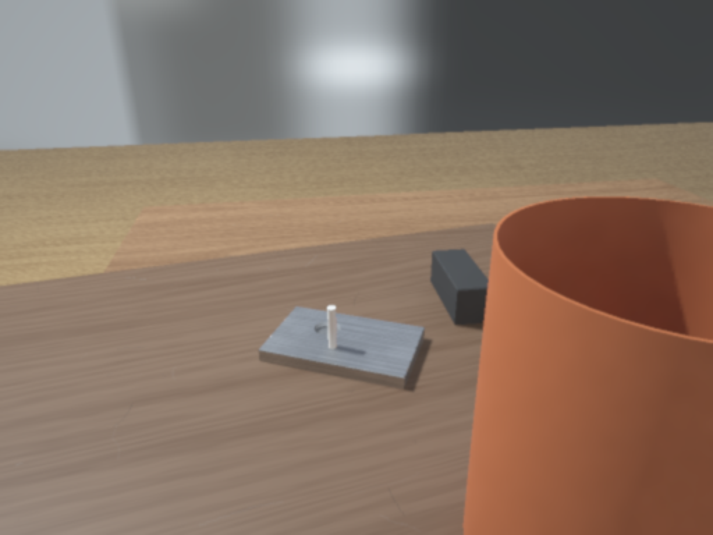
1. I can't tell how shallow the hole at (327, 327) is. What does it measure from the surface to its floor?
about 0.4 centimetres
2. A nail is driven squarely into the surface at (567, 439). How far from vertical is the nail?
about 90°
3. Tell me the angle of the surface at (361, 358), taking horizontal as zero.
about 0°
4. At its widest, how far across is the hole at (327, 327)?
about 1.9 centimetres
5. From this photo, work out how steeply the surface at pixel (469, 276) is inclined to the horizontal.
about 0°
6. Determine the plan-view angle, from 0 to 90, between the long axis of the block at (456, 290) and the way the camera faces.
about 7°
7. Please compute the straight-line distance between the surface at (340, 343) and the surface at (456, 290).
about 9.5 centimetres
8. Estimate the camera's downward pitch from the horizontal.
about 25°
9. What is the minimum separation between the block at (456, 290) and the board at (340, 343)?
about 3.0 centimetres
